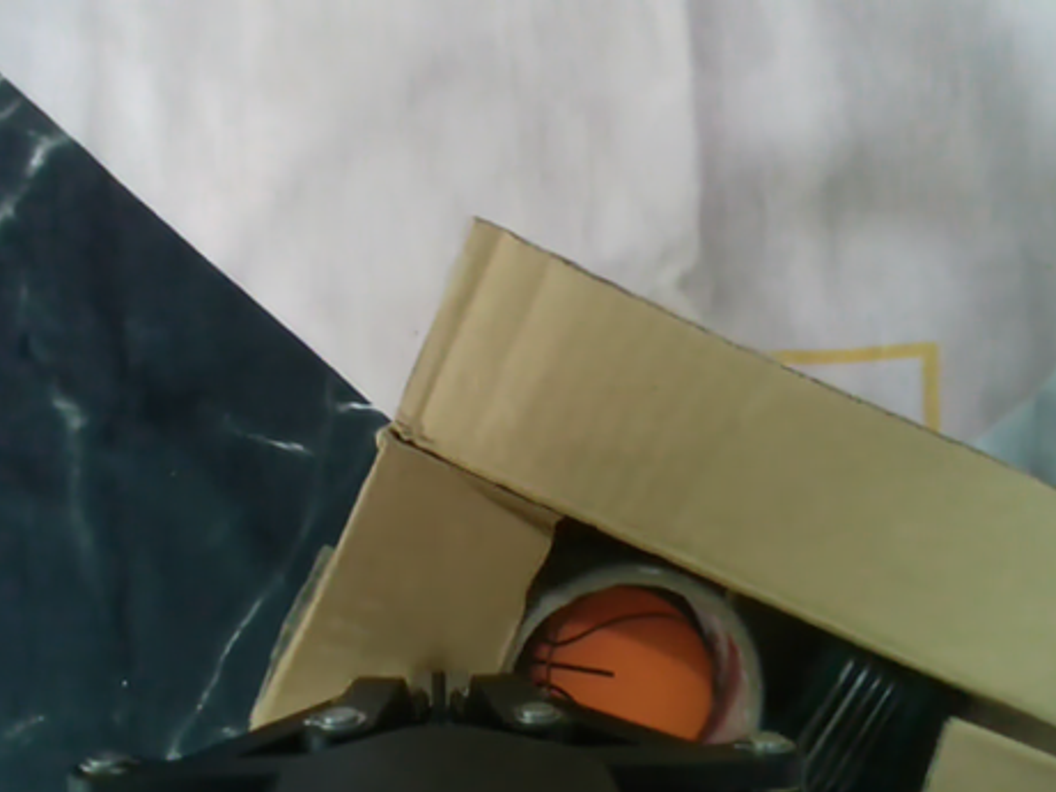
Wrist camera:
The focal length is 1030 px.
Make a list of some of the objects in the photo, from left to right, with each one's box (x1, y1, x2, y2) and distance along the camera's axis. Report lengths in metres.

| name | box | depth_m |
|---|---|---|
| tape roll | [505, 565, 764, 744] | 0.324 |
| orange ball | [521, 585, 714, 739] | 0.325 |

